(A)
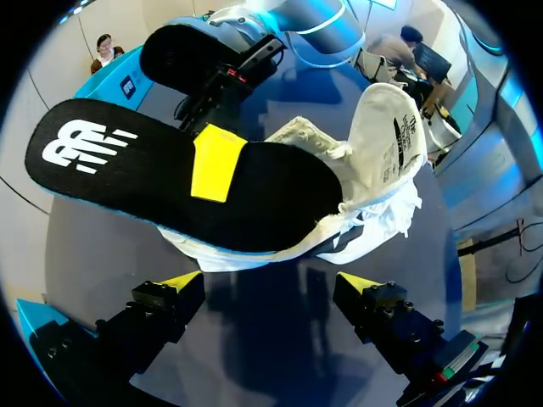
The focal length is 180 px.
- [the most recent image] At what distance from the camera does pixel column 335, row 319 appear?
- 0.170 m
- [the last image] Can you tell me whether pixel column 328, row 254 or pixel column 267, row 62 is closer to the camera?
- Pixel column 267, row 62
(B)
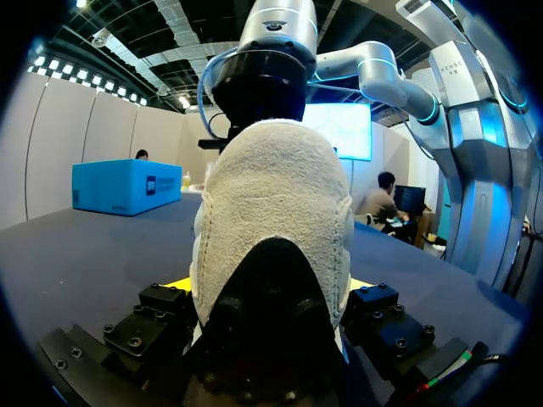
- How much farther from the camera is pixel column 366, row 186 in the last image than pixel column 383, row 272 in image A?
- 1.832 m
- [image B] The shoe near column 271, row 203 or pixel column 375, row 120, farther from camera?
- Pixel column 375, row 120
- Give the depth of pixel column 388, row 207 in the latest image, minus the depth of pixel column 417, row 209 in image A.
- 1.456 m
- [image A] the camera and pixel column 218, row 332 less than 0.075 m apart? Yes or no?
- No
